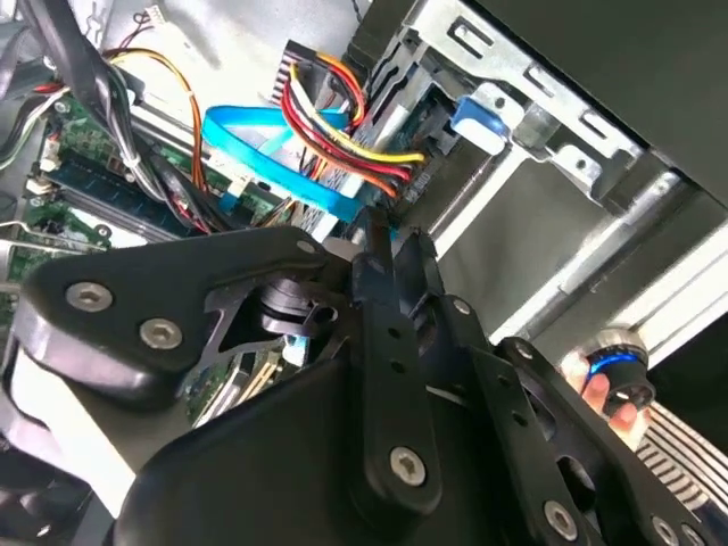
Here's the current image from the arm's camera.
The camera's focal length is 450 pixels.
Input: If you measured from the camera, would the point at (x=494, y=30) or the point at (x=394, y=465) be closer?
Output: point at (x=394, y=465)
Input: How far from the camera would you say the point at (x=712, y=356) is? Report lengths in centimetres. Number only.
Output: 59.7
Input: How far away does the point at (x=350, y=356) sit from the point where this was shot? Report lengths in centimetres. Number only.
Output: 8.7
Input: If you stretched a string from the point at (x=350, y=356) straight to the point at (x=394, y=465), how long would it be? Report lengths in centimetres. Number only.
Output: 2.7
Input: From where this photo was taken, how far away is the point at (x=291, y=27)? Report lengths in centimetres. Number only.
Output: 26.1
